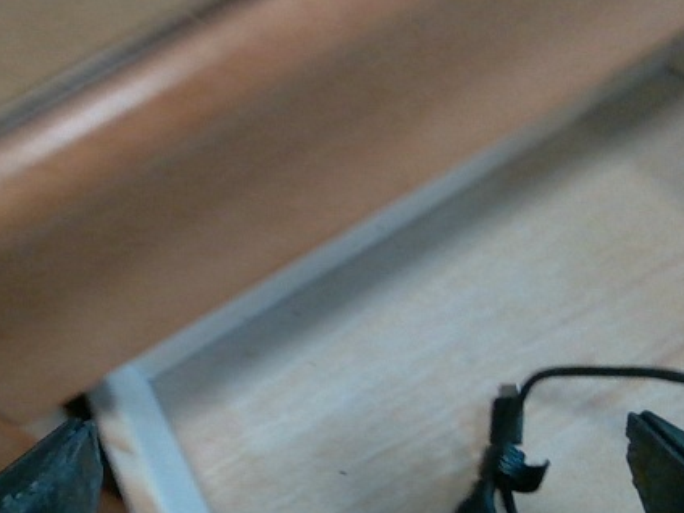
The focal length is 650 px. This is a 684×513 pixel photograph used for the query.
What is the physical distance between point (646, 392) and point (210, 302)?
0.21 meters

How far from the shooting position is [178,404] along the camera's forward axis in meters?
0.31

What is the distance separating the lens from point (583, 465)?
0.28 meters

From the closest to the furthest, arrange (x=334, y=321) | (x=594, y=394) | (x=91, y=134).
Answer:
(x=91, y=134), (x=594, y=394), (x=334, y=321)

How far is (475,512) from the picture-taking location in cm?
26.4

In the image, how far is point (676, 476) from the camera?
89 mm

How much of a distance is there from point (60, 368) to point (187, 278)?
0.05 metres

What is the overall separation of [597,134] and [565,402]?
0.563 feet

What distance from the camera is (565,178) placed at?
0.38 meters

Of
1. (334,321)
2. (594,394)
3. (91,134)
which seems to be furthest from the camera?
(334,321)

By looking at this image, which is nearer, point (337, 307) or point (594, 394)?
point (594, 394)

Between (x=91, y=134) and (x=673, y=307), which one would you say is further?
(x=673, y=307)

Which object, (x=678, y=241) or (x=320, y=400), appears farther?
(x=678, y=241)

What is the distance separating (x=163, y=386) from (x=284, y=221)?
0.16 metres

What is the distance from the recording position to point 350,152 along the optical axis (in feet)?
0.64

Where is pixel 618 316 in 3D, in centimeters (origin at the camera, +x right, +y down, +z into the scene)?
(13.4, 3.0, 32.3)

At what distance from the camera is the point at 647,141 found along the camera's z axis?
0.39m

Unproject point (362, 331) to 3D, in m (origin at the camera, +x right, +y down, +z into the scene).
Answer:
(0.010, 0.039, 0.332)

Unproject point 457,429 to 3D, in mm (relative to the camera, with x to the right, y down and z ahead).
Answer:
(54, 81, 300)

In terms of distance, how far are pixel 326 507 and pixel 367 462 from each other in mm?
28

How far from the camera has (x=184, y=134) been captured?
145 mm

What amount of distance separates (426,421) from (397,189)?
0.13m

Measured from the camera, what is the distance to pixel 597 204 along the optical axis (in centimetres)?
36.5
